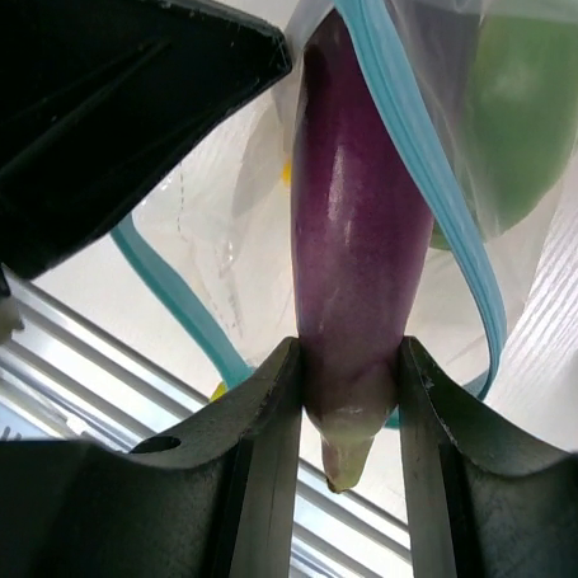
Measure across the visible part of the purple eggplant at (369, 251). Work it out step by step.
Actual span ≈ 3.5 cm
Endpoints: (292, 251), (426, 251)
Span in the image = 426 - 292 = 134 px
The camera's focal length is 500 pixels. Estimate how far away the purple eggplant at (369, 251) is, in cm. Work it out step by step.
Distance from the camera = focal length × actual span / span in the image = 500 × 3.5 / 134 = 13.1 cm
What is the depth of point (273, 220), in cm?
27.4
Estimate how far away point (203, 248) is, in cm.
28.8
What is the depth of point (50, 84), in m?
0.098
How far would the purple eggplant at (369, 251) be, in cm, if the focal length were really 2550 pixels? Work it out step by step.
Distance from the camera = focal length × actual span / span in the image = 2550 × 3.5 / 134 = 66.6 cm
